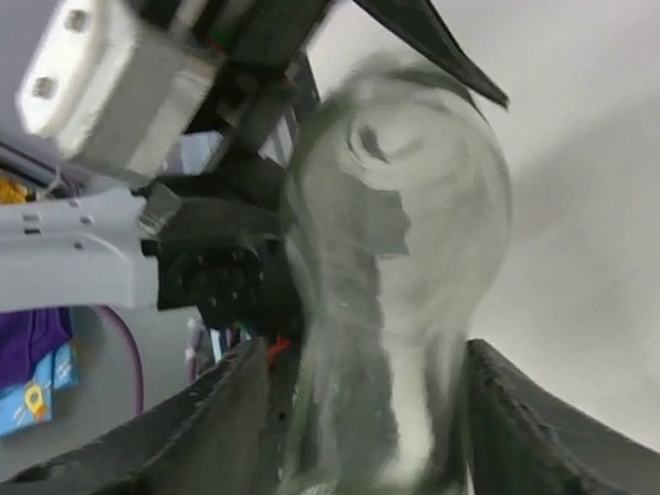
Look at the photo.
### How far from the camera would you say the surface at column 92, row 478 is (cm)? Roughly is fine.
approx. 7 centimeters

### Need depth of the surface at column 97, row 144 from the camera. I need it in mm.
approx. 162 millimeters

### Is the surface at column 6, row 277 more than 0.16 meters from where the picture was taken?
yep

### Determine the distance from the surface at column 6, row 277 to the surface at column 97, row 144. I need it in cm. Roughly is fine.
approx. 24 centimeters

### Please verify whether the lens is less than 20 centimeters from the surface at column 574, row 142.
nope

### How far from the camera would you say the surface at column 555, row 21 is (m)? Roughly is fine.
approx. 0.47 meters

